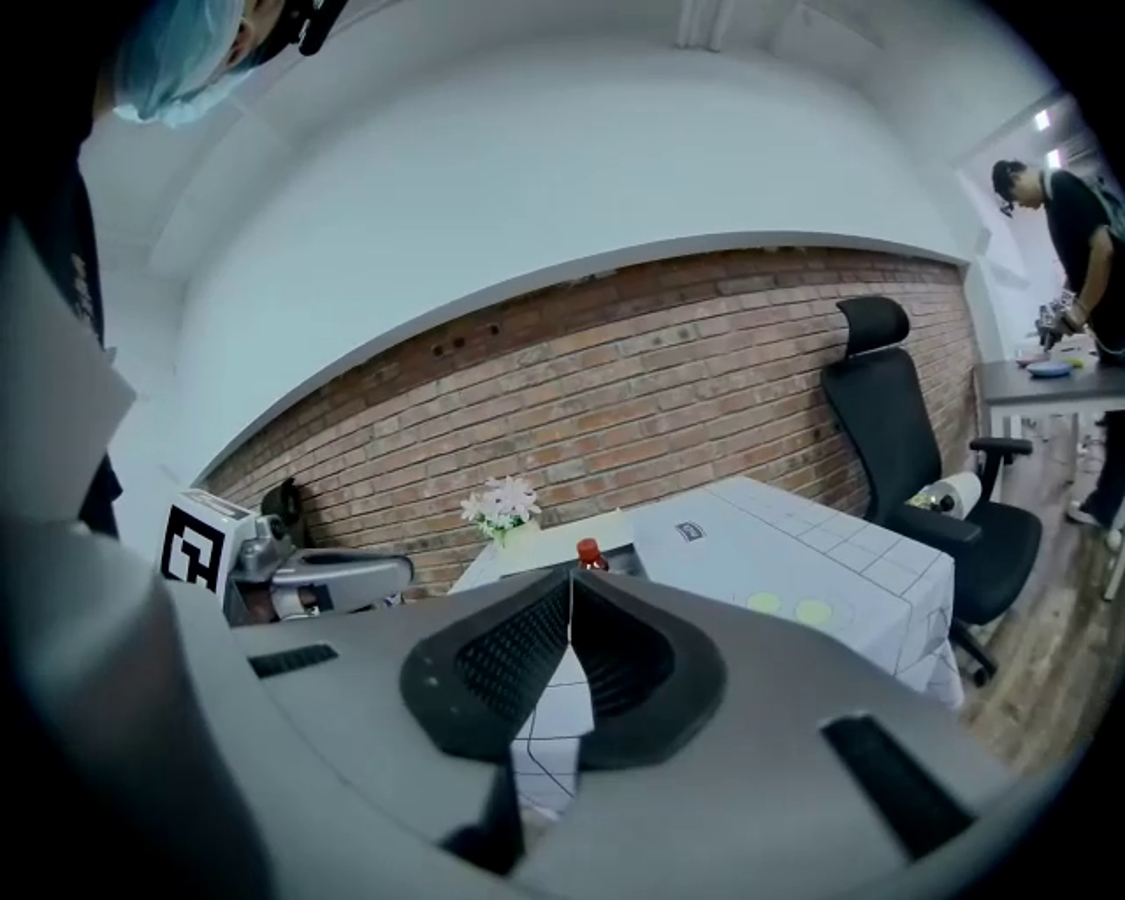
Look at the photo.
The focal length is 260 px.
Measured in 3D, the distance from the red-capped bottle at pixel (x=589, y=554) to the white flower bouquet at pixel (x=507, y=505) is 11.8 inches.
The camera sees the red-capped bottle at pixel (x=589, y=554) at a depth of 14.2 inches.
